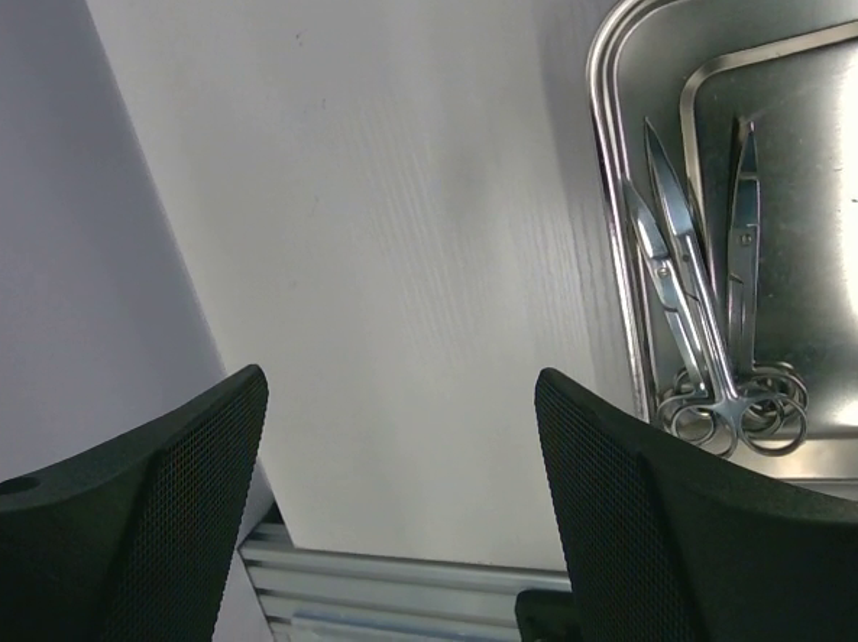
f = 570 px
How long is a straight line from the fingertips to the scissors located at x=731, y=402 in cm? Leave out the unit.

18.4

